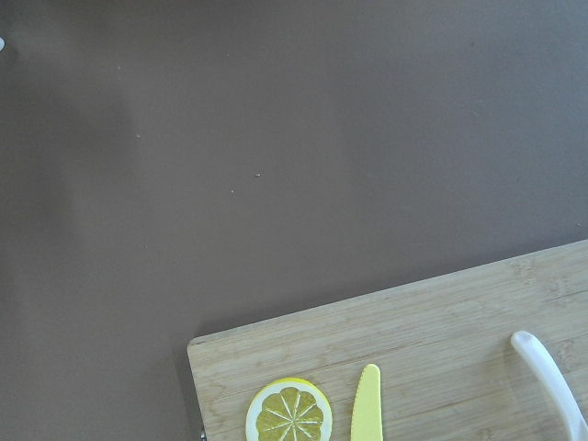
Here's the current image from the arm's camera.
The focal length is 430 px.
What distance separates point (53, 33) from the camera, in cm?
30.9
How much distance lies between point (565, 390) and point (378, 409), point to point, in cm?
12.6
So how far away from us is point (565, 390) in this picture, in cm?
28.7
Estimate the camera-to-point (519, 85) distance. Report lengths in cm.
33.3
